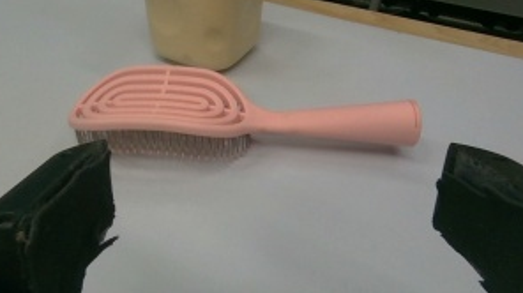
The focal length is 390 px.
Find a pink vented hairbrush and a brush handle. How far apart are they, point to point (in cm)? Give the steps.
Pink vented hairbrush: pixel (163, 110), depth ~ 23.7 cm
Brush handle: pixel (377, 122), depth ~ 23.8 cm
Difference across the image ~ 13.3 cm
Depth difference = 23.8 - 23.7 = 0.1 cm
Total distance = sqrt(difference across the image**2 + depth difference**2) = sqrt(13.3**2 + 0.1**2) = 13.3 cm
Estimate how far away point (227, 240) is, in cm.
20.4
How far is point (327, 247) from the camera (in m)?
0.202
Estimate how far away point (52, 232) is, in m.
0.067
